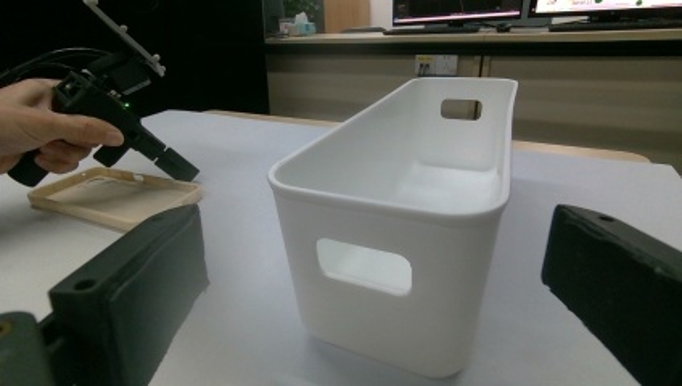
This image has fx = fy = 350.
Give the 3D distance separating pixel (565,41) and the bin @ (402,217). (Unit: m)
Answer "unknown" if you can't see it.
My estimate is 1.12 meters.
